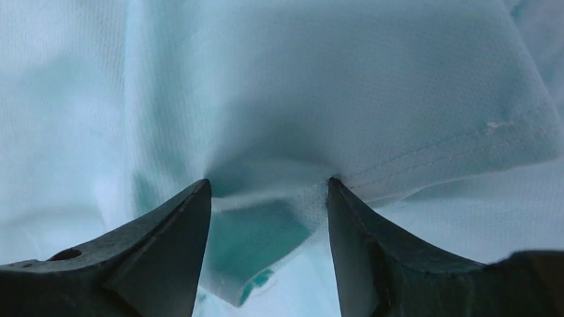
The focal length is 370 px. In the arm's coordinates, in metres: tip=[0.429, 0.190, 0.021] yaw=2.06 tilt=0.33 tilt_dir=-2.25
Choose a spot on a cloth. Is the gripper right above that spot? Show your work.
Cloth: pixel (264, 59)
Where the gripper would land: (269, 183)
Gap right in the image ≈ 0.000 m
Gap up in the image ≈ 0.052 m
Image right, in the arm's axes = (cos(yaw), sin(yaw)) = (cos(2.06), sin(2.06)) = (-0.470, 0.883)
Image up, in the arm's axes = (-sin(yaw), cos(yaw)) = (-0.883, -0.470)
Move = gap right × image right + gap up × image up = 0.000 × (-0.470, 0.883) + 0.052 × (-0.883, -0.470) = (-0.046, -0.024) m
New position = tip + move = (0.429, 0.190) + (-0.046, -0.024) = (0.383, 0.166) m
Distance to move = √((-0.046)² + (-0.024)²) = 0.052 m
Lined up (within 0.02 m)? 0.052 ≥ 0.02, so no
